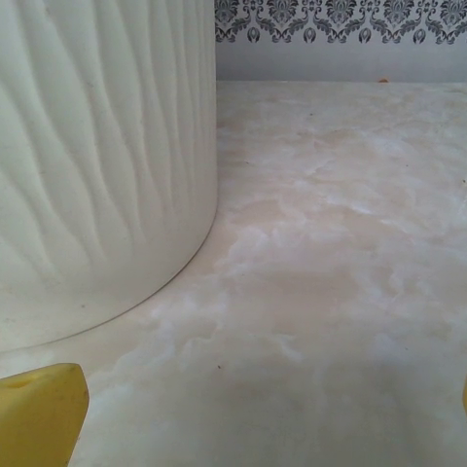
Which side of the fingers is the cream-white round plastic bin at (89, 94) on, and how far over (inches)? 2.4 inches left.
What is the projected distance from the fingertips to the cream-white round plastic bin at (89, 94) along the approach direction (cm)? 6.2 centimeters.
